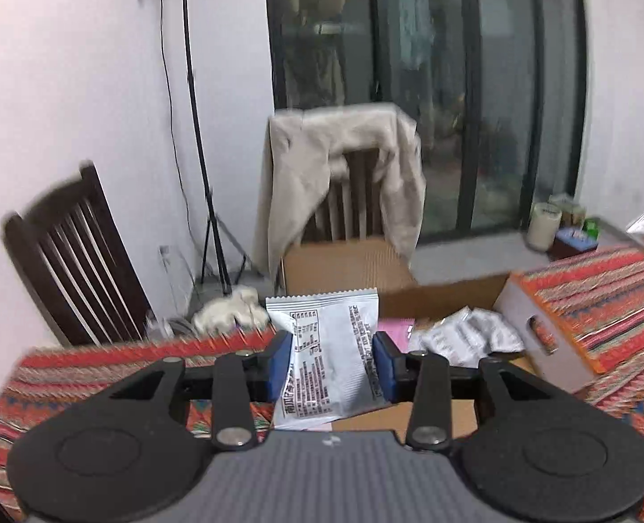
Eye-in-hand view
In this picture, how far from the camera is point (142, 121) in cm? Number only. 109.0
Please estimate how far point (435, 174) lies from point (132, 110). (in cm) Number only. 168.3
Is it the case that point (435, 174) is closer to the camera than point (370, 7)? no
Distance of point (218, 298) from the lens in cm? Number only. 173.0
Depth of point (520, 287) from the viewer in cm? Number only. 41.2
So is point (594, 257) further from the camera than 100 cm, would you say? no
